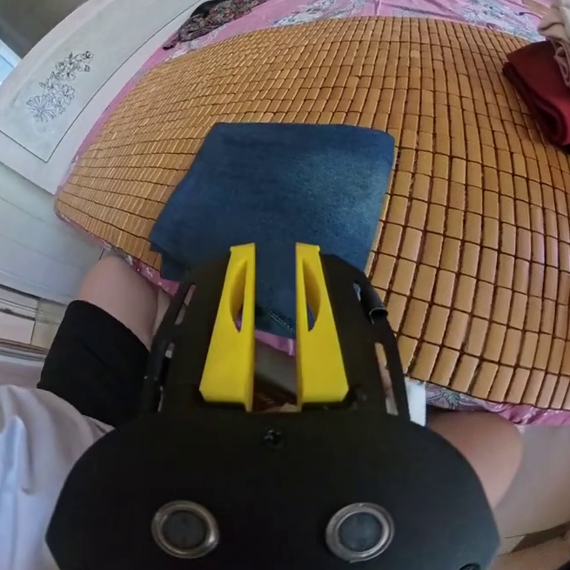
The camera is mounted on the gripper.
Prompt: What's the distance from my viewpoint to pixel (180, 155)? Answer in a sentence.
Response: From the viewpoint of this photo, pixel (180, 155) is 17.1 in away.

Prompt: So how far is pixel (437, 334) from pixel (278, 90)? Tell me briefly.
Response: The estimated distance from pixel (278, 90) to pixel (437, 334) is 20.2 in.

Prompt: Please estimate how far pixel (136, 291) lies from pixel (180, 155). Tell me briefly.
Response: distance from pixel (136, 291) to pixel (180, 155) is roughly 11.6 in

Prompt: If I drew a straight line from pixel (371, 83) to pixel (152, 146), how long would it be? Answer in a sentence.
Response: The segment joining pixel (371, 83) and pixel (152, 146) has a length of 20.7 in.

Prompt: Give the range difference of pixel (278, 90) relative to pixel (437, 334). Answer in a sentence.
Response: The depth offset of pixel (278, 90) relative to pixel (437, 334) is 6.8 in.

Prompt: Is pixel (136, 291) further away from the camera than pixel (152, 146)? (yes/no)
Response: No

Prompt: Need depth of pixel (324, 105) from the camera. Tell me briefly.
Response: From the lens, pixel (324, 105) is about 13.9 in away.

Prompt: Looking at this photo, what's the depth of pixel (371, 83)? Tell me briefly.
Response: In camera coordinates, pixel (371, 83) has a depth of 13.1 in.

